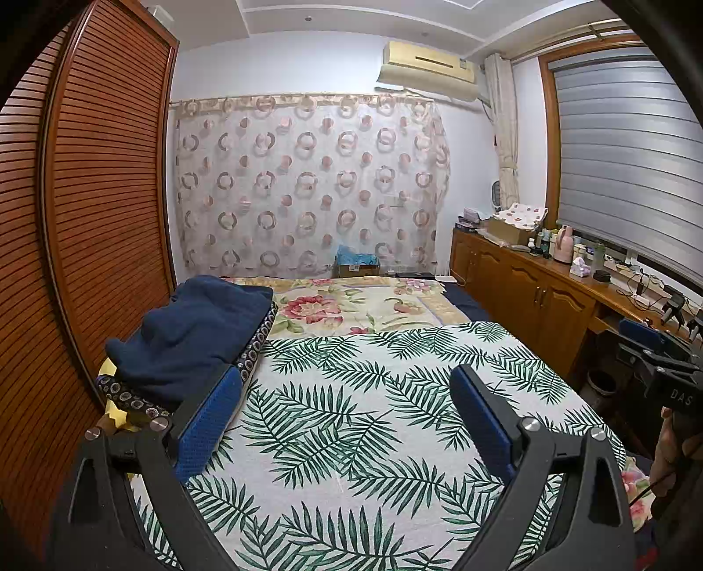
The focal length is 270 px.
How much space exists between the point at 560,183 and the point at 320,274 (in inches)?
80.50

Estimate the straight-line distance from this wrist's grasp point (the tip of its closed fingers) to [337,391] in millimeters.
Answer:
269

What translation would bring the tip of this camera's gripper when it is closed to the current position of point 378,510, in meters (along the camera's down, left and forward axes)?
(0.181, -0.035, 0.076)

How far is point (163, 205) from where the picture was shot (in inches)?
39.51

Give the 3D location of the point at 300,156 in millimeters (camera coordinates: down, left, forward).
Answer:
(-1040, 331, 1833)

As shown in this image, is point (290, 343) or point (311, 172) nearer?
point (290, 343)

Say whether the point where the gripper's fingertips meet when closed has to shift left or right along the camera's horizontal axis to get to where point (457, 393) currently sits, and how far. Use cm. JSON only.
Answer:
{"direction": "right", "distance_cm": 4.8}

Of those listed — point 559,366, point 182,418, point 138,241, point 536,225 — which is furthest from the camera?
point 536,225

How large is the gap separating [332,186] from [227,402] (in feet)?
6.75

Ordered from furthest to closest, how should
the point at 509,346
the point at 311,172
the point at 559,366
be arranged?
the point at 311,172
the point at 559,366
the point at 509,346

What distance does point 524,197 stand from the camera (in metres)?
1.70

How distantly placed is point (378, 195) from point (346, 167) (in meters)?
0.33

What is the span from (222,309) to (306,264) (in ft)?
5.88

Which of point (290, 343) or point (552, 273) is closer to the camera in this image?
point (290, 343)

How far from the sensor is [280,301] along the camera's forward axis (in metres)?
1.27

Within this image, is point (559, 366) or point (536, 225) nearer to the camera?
point (559, 366)

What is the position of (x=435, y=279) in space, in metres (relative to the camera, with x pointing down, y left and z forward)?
(-0.131, -0.758, 2.175)

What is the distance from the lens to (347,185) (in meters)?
1.97

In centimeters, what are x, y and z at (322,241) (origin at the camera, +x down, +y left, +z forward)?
(-42.2, 17.1, 210.9)

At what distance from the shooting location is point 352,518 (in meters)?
0.20

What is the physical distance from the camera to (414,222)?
2.11m

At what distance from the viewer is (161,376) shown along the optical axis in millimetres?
246

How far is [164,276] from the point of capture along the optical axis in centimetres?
108.1

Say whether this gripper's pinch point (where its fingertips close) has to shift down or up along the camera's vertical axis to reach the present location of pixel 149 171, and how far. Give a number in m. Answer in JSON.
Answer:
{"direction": "up", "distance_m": 0.566}

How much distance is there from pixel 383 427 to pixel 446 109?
7.884ft

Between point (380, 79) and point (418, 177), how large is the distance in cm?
87.3

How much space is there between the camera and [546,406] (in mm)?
309
